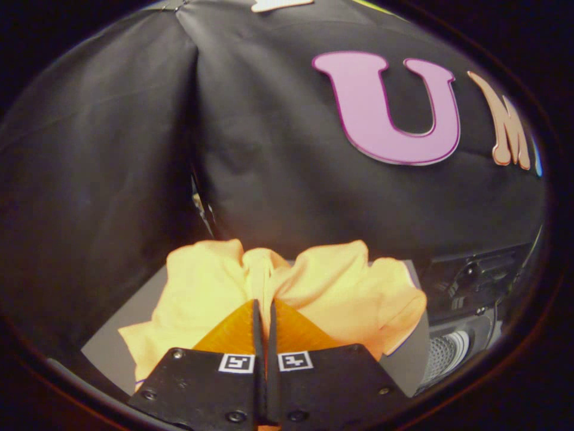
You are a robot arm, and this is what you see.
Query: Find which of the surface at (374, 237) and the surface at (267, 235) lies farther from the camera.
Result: Comparing how far the surface at (374, 237) and the surface at (267, 235) are from the camera, the farther is the surface at (267, 235).
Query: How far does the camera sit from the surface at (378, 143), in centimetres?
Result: The distance between the lens and the surface at (378, 143) is 35.2 centimeters.
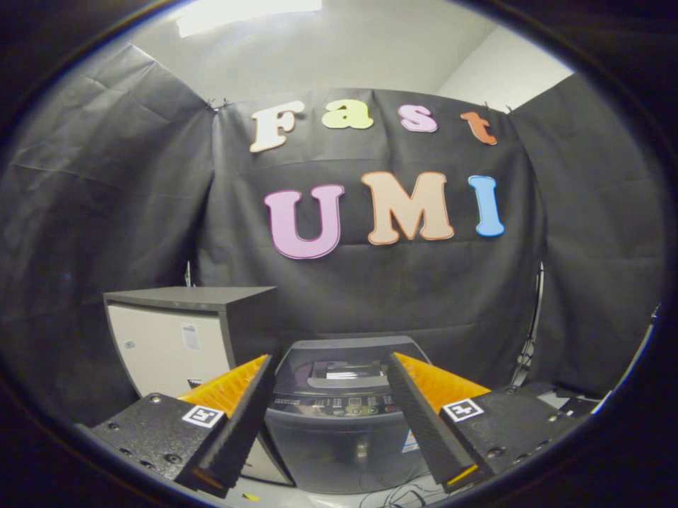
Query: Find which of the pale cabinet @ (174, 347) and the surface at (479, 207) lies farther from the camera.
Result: Comparing how far the pale cabinet @ (174, 347) and the surface at (479, 207) are from the camera, the farther is the surface at (479, 207).
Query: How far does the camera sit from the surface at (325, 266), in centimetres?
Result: The distance between the lens and the surface at (325, 266) is 69.0 centimeters.
